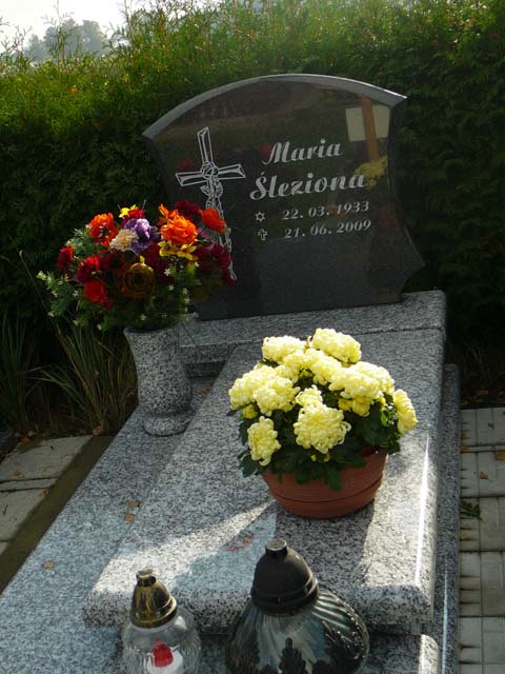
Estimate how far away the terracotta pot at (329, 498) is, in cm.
194.4
